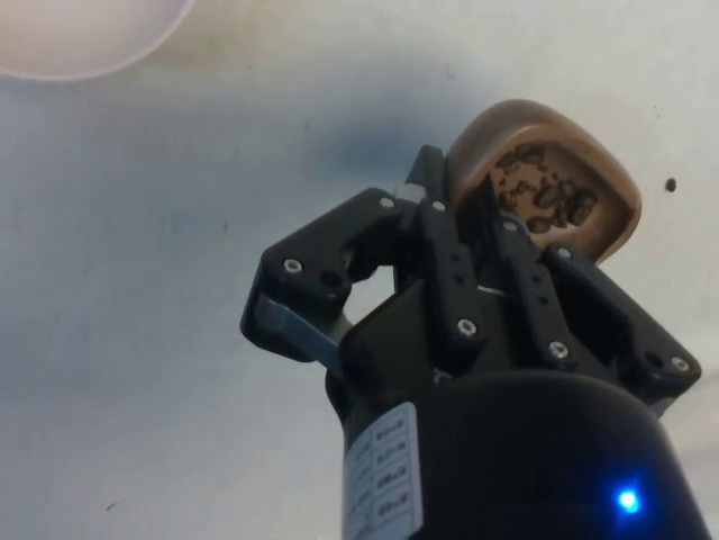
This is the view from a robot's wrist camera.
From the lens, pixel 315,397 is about 45.2 centimetres away.
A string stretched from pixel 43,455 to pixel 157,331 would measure 13.1 centimetres.
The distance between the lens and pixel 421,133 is 34.6 centimetres.
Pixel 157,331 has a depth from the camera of 40.0 centimetres.
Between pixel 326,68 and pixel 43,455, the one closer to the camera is pixel 326,68.
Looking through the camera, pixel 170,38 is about 30.2 centimetres away.
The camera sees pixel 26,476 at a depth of 45.8 centimetres.
